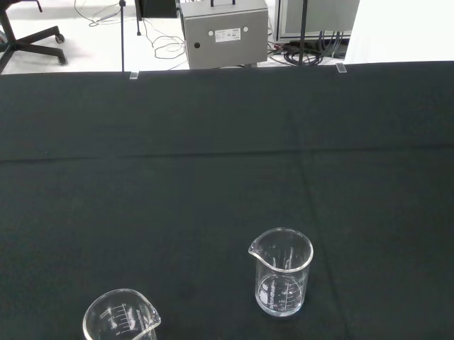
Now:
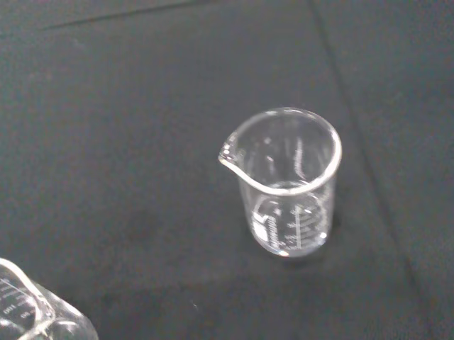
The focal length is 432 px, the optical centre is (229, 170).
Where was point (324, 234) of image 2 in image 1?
[299, 304]
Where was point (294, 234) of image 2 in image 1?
[284, 299]
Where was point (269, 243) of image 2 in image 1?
[267, 305]
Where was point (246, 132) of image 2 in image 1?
[263, 237]
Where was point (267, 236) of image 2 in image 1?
[267, 300]
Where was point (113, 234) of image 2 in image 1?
[170, 290]
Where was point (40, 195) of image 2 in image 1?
[122, 261]
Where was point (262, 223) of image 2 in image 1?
[266, 290]
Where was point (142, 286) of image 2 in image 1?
[188, 323]
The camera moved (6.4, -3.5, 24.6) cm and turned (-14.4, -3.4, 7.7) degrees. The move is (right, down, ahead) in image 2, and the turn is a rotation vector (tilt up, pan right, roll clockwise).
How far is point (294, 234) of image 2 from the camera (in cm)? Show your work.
Same point in image 1: (284, 299)
Lens distortion: small
Corrected for the turn = (284, 299) rotated by (14.4, 3.4, -7.7) degrees = (317, 178)
Disparity in y = 178 - 234 = -56 px
Pixels from centre = 178 - 170 = 8 px
Depth = (focal length * move down - pixels from centre * move ahead) / disparity = (432 * (-3.5) - 8 * 24.6) / (-56) = (-1512 - 196.8) / (-56) = -1708.8 / (-56) = 30.5 cm
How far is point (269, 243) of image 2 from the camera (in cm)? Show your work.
Same point in image 1: (267, 305)
Lens distortion: small
Corrected for the turn = (267, 305) rotated by (14.4, 3.4, -7.7) degrees = (301, 185)
Disparity in y = 185 - 243 = -58 px
Pixels from centre = 185 - 170 = 15 px
Depth = (focal length * move down - pixels from centre * move ahead) / disparity = (432 * (-3.5) - 15 * 24.6) / (-58) = (-1512 - 369) / (-58) = -1881 / (-58) = 32.4 cm
